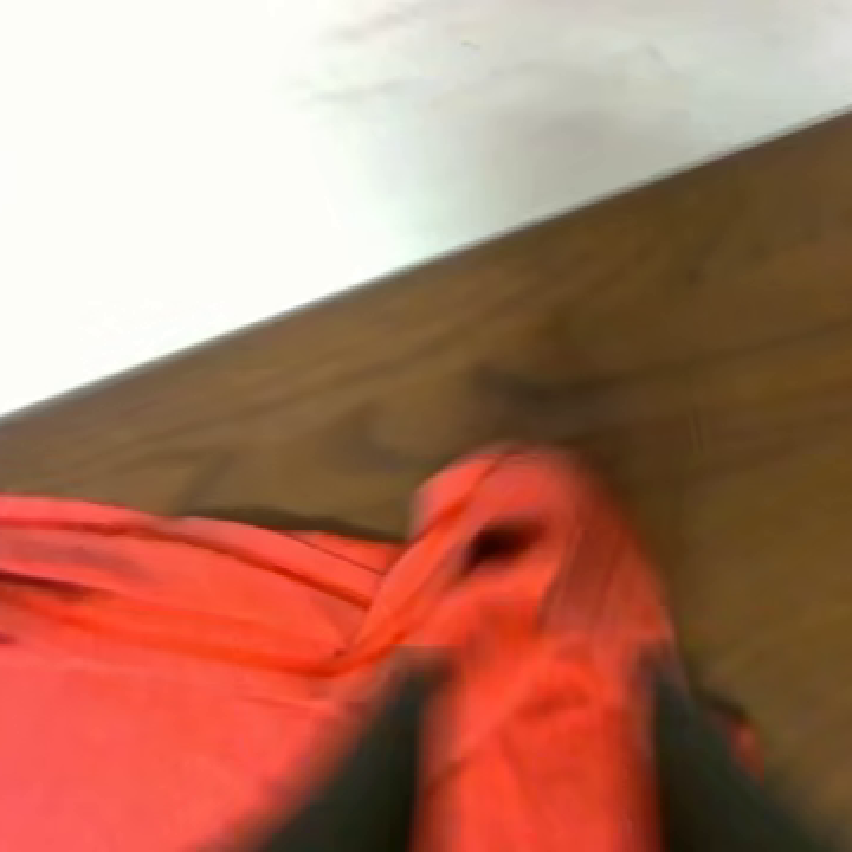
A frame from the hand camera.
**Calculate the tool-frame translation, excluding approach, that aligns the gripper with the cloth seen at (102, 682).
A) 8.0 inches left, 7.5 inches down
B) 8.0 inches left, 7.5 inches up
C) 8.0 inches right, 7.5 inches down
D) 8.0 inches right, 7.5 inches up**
A

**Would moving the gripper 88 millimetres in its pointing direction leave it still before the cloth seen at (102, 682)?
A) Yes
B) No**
A

